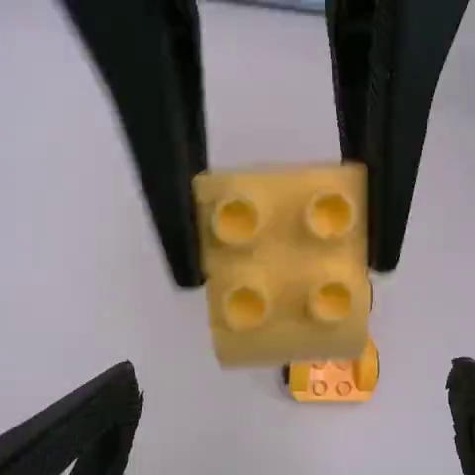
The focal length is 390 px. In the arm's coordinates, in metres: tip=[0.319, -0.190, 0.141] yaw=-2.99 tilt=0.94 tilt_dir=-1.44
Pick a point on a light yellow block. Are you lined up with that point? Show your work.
Light yellow block: at (283, 232)
Going straight down, the gripper lands at: (295, 381)
Error right in the image ≈ -0.002 m
Error up in the image ≈ 0.021 m
Image right, in the arm's axes = (cos(yaw), sin(yaw)) = (cos(-2.99), sin(-2.99)) = (-0.989, -0.151)
Image up, in the arm's axes = (-sin(yaw), cos(yaw)) = (0.151, -0.989)
Move = error right × image right + error up × image up = -0.002 × (-0.989, -0.151) + 0.021 × (0.151, -0.989) = (0.005, -0.020) m
Target = tip + move = (0.319, -0.190) + (0.005, -0.020) = (0.324, -0.210) m
Length of the move = √(0.005² + (-0.020)²) = 0.021 m
Lined up (within 0.02 m)? 0.021 ≥ 0.02, so no
